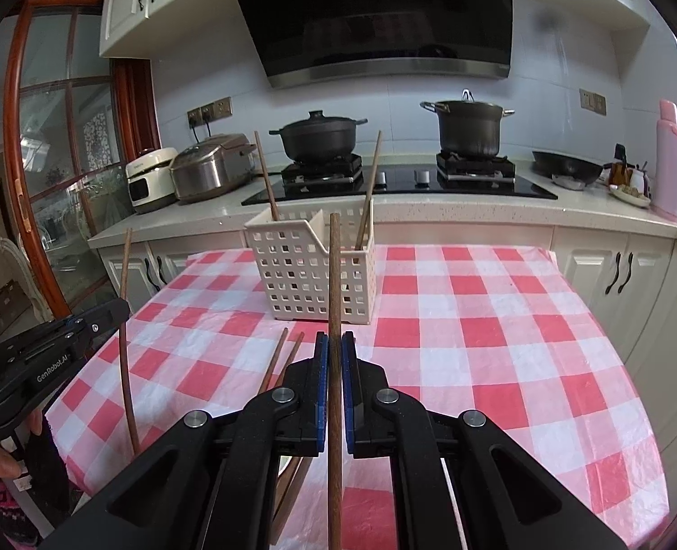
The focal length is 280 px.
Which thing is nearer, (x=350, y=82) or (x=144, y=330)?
(x=144, y=330)

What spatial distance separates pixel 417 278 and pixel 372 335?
157 mm

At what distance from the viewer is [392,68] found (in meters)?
0.773

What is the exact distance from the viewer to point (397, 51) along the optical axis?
704mm

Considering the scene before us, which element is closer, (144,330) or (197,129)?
(144,330)

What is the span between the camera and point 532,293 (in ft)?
1.195

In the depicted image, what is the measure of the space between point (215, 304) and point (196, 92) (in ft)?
3.777

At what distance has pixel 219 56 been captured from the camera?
87.9 cm

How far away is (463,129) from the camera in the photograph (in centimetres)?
62.0

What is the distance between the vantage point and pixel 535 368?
9.68 inches

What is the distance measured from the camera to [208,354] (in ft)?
1.105

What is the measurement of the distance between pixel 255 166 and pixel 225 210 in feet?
1.831

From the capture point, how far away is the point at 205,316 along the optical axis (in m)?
0.415

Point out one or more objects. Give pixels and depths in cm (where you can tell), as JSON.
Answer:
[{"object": "black range hood", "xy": [384, 23]}, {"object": "wood-framed glass door", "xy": [62, 156]}, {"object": "white-tiled wall", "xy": [223, 66], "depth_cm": 90.6}, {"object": "hob", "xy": [399, 187], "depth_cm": 60.4}]

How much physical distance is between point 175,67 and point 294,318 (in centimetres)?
142.5

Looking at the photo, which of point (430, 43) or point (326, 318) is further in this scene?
point (430, 43)

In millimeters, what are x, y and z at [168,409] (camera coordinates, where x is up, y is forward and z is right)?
(-157, 253, -198)

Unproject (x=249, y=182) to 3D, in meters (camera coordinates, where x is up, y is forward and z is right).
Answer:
(0.361, 1.013, -0.347)
